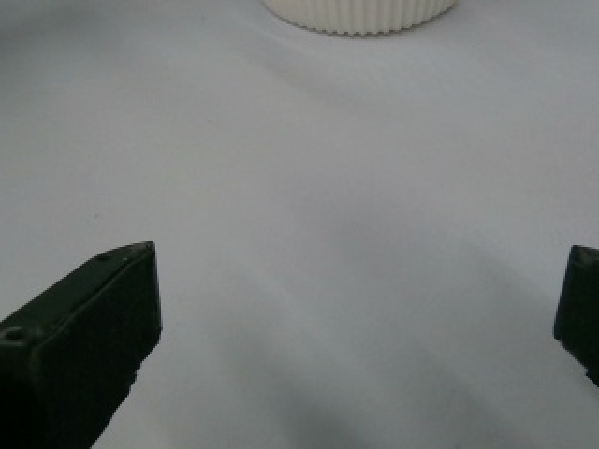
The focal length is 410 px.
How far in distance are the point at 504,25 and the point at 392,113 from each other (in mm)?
107

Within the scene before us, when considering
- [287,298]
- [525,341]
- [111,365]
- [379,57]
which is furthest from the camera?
[379,57]

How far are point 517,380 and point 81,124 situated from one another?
244 millimetres

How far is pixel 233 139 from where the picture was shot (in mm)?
206

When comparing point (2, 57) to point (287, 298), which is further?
point (2, 57)

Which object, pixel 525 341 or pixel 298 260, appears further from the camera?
pixel 298 260

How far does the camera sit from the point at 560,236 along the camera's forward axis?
0.477ft

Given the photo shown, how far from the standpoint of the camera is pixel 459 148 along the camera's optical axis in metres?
0.18

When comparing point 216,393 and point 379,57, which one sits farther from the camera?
point 379,57

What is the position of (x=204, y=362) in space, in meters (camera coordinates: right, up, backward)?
(-0.031, -0.046, -0.136)

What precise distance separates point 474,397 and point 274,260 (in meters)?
0.08

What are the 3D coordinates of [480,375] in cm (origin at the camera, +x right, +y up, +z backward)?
(5.5, -4.6, -12.1)

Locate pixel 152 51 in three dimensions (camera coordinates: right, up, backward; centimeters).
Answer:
(-9.9, 11.7, -27.7)

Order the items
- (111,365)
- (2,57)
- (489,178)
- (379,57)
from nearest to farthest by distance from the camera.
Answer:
(111,365) < (489,178) < (379,57) < (2,57)

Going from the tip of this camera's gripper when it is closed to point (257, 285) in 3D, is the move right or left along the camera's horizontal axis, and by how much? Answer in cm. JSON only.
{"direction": "left", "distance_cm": 2.9}

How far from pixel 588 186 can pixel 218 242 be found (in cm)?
15.1

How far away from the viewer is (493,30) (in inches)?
9.33

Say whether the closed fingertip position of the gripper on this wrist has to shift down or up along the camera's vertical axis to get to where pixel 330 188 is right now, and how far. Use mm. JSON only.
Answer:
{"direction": "up", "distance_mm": 22}

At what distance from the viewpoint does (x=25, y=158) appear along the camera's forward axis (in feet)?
0.73

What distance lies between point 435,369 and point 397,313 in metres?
0.02

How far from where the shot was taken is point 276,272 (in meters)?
0.15

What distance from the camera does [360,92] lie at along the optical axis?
21.6 cm

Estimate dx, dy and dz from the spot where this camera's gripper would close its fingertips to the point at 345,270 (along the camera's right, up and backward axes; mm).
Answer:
(4, -10, -38)

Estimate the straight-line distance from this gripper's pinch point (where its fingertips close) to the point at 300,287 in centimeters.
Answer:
4.2

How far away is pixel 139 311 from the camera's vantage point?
8.4 centimetres

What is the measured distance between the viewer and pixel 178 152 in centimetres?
20.6

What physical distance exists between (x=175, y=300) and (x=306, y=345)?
0.05 metres
